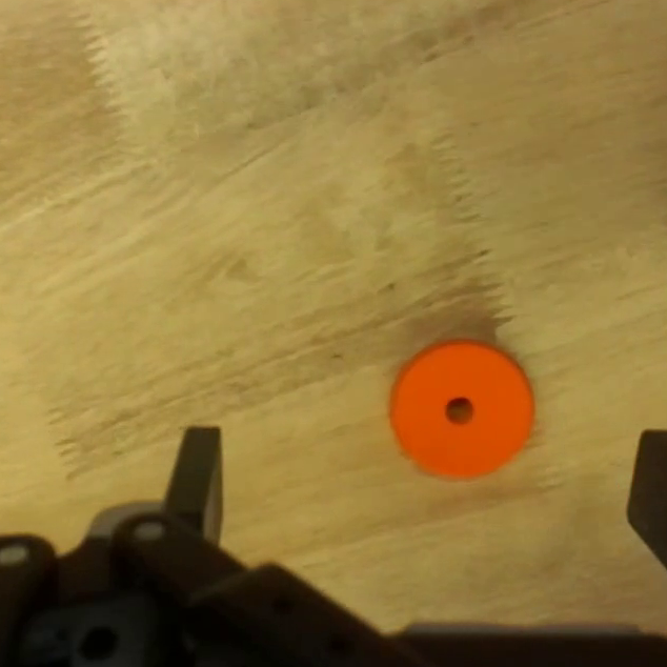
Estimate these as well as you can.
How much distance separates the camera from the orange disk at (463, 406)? approx. 21.0cm
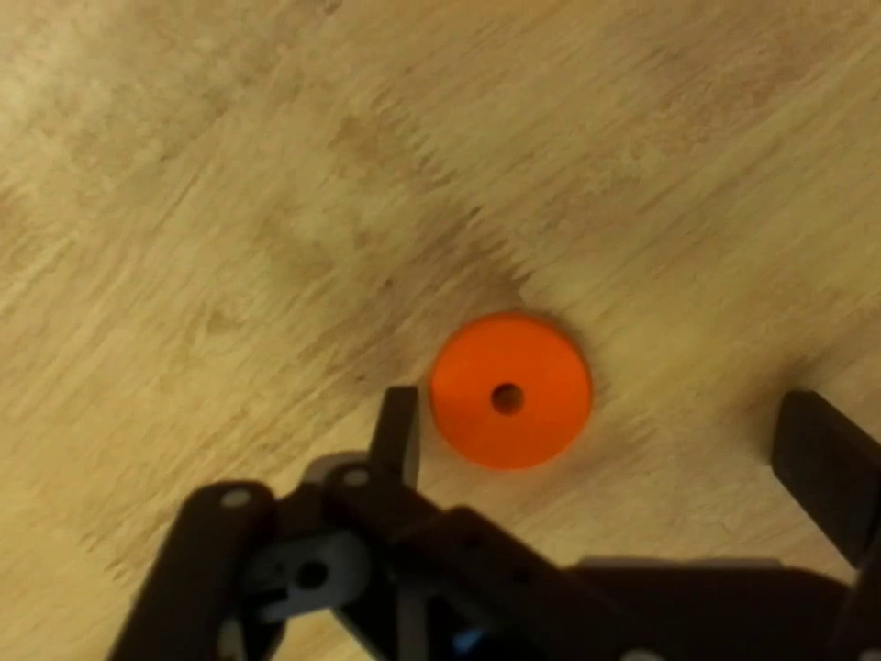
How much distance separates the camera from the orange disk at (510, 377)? approx. 15.4cm
